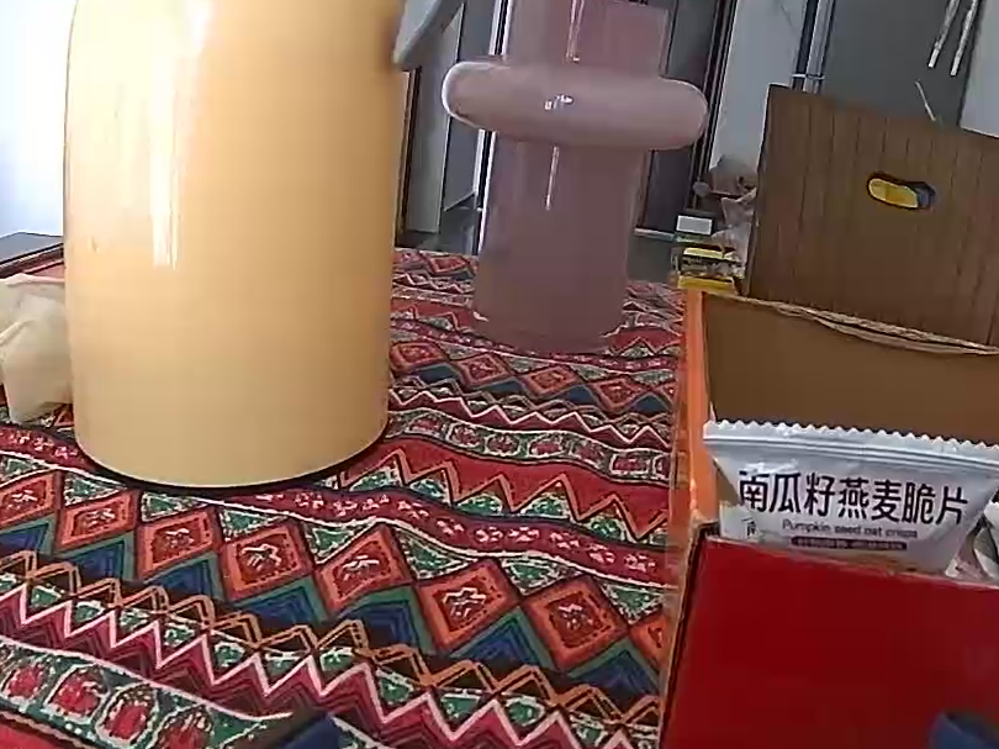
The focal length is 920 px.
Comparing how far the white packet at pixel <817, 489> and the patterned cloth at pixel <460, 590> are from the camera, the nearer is the white packet.
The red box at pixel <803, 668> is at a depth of 21.4 centimeters.
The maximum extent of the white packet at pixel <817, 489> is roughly 5.6 centimeters.
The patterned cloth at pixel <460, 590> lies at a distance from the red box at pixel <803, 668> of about 12.5 centimeters.
